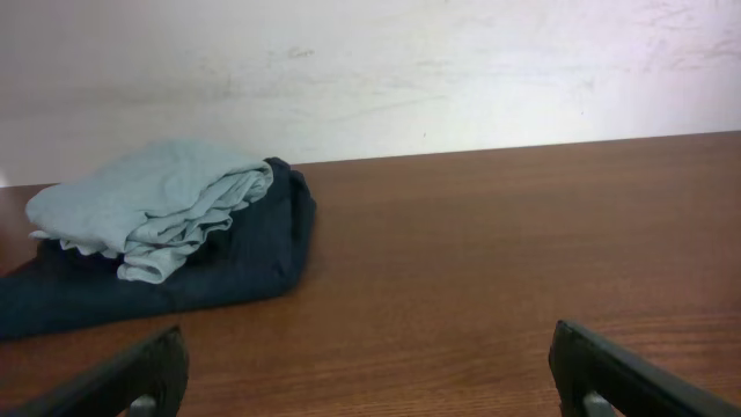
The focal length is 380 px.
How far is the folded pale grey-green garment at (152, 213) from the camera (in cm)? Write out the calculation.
Actual size ≈ 20.1 cm
Edges: (73, 248), (267, 165)
Apparent size = √((267 - 73)² + (248 - 165)²) = 211 px
Distance = focal length · actual size / apparent size = 380 · 20.1 / 211 = 36.2 cm
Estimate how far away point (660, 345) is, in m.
0.286
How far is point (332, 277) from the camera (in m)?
0.374
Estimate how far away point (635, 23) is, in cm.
55.2
